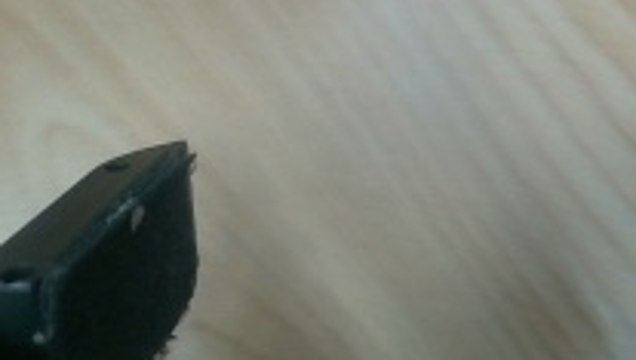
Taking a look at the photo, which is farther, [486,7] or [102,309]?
[486,7]

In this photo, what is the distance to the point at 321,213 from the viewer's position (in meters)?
0.127

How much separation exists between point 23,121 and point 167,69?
2.8cm

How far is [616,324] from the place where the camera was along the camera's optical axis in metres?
0.121

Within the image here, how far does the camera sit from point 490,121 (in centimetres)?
13.3

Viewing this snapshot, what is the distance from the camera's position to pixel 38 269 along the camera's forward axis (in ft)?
0.215

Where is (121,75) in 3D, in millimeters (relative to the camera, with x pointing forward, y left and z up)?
(135, 38, 21)

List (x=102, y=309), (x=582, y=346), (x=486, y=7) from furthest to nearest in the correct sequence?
(x=486, y=7)
(x=582, y=346)
(x=102, y=309)

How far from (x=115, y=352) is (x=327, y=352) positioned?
0.051m

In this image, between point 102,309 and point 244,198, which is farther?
point 244,198

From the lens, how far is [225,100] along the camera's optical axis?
134 mm

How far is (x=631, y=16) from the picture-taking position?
14.1 cm

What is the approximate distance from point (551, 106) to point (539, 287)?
0.038 m

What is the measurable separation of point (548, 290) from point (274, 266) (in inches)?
2.02

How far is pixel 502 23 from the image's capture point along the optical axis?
14.0 centimetres

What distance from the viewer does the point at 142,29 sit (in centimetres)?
13.8

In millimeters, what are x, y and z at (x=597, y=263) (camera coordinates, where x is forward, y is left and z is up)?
(124, -54, -16)

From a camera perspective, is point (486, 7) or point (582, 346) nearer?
point (582, 346)

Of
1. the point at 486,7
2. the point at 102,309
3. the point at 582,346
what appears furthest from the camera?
the point at 486,7

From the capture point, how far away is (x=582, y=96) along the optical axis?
135 mm

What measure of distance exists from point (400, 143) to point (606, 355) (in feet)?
0.183

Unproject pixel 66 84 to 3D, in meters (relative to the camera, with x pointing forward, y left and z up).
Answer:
(0.135, 0.048, 0.019)
